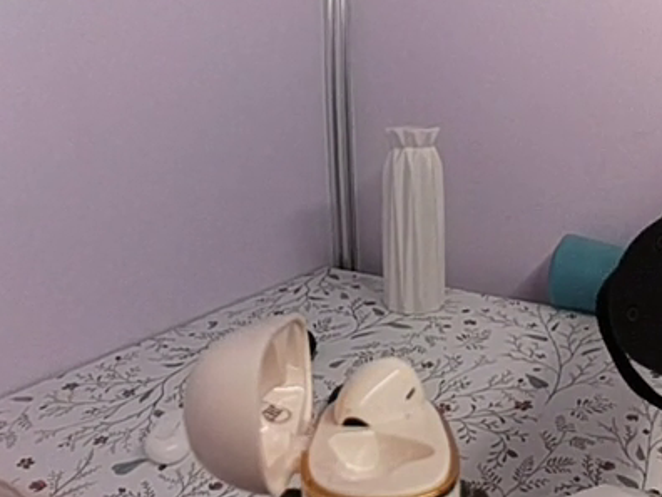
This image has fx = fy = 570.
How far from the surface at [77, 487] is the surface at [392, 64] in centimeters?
About 72.9 centimetres.
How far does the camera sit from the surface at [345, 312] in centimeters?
About 76.3 centimetres.
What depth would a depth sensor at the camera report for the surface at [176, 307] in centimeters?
About 73.8 centimetres.
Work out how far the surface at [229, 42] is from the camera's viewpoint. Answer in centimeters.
About 74.3 centimetres.
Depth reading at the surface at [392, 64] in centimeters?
About 86.2 centimetres.
